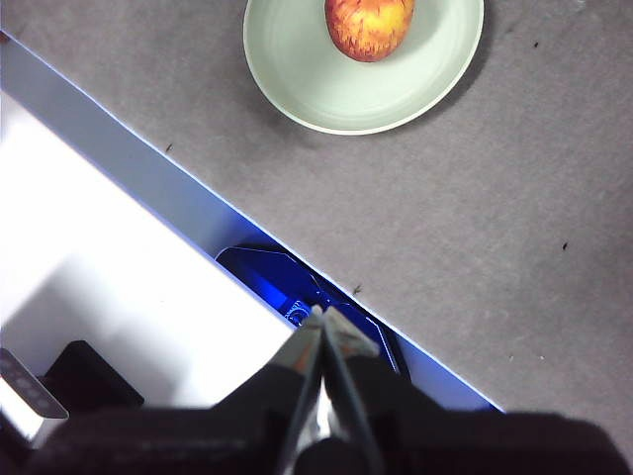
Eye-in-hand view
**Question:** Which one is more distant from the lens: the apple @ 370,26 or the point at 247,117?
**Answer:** point at 247,117

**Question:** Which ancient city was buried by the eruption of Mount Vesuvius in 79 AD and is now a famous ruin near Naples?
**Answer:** The city was Pompeii.

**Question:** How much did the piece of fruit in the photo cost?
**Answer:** Can't tell from the photo.

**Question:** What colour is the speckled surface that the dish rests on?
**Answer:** Grey

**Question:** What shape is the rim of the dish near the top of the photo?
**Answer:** The rim of the dish is round.

